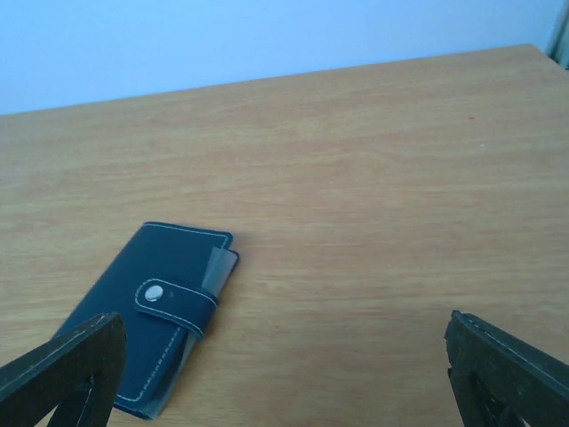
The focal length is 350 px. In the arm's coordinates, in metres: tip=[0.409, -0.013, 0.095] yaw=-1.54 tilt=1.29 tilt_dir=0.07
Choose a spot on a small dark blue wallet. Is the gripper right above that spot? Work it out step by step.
Small dark blue wallet: pixel (164, 280)
Going straight down, the gripper lands: below the picture
Offset right in the picture ≈ -0.076 m
Offset up in the picture ≈ 0.070 m
Picture right, in the arm's axes = (cos(yaw), sin(yaw)) = (cos(-1.54), sin(-1.54)) = (0.031, -1.000)
Picture up, in the arm's axes = (-sin(yaw), cos(yaw)) = (1.000, 0.031)
Move = offset right * picture right + offset up * picture up = -0.076 * (0.031, -1.000) + 0.070 * (1.000, 0.031) = (0.068, 0.078) m
Goal = tip + move = (0.409, -0.013) + (0.068, 0.078) = (0.477, 0.065) m
Distance to move = sqrt(0.068^2 + 0.078^2) = 0.103 m
Lined up (within 0.02 m)? 0.103 >= 0.02, so no
